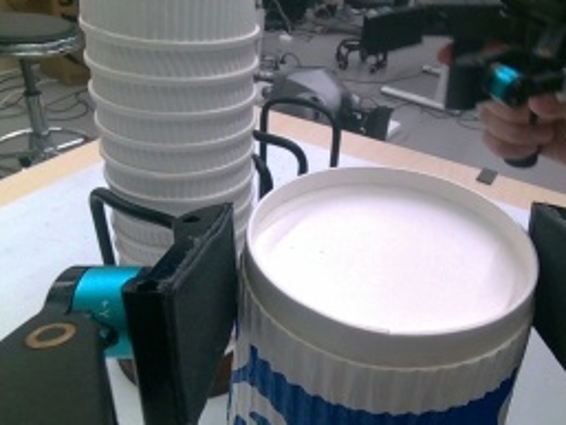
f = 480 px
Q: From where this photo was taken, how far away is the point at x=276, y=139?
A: About 30.8 cm.
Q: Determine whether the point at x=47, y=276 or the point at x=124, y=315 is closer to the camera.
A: The closer one is the point at x=124, y=315.
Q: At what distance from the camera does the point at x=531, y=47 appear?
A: Its depth is about 25.3 cm.
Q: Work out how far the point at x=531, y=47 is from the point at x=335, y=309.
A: approx 24.2 cm
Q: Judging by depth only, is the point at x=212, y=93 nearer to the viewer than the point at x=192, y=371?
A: no
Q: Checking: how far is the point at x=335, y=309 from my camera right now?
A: I'd estimate 7.9 cm.
